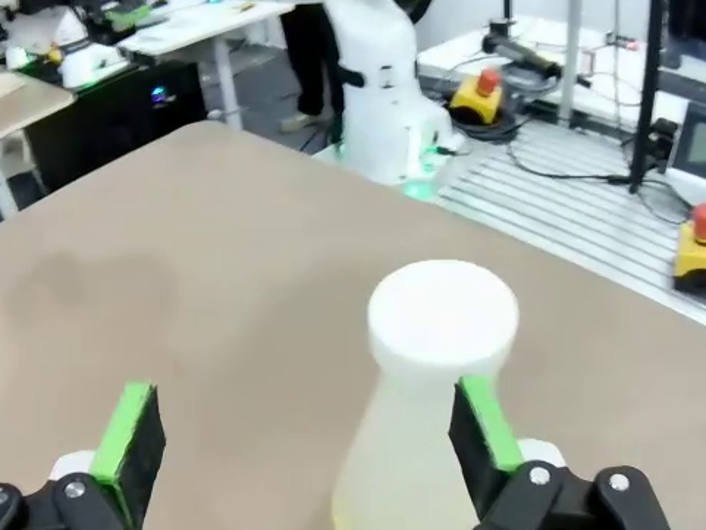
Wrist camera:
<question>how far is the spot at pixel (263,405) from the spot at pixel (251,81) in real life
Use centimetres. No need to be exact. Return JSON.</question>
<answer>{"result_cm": 342}</answer>
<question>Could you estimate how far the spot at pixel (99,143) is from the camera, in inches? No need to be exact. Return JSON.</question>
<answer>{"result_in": 61}</answer>
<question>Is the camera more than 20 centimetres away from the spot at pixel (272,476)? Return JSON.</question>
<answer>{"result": true}</answer>
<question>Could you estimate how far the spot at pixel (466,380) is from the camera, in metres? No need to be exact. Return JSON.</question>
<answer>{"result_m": 0.13}</answer>
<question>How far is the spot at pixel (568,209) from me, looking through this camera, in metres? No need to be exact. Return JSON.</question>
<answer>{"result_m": 0.74}</answer>
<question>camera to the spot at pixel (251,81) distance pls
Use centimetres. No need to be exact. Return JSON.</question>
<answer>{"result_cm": 344}</answer>
